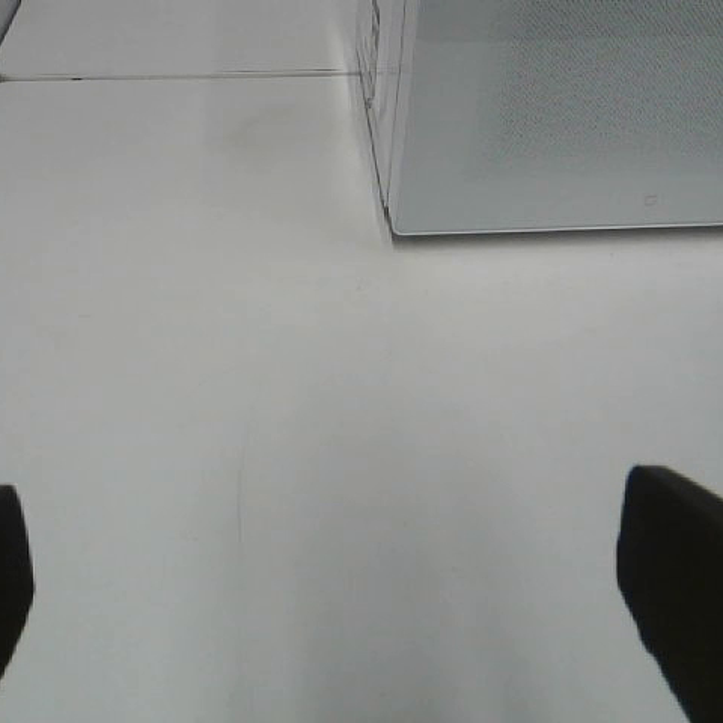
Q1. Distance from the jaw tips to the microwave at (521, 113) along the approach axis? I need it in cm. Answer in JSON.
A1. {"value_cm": 37.5}

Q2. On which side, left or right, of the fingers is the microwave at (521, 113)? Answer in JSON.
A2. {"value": "right"}

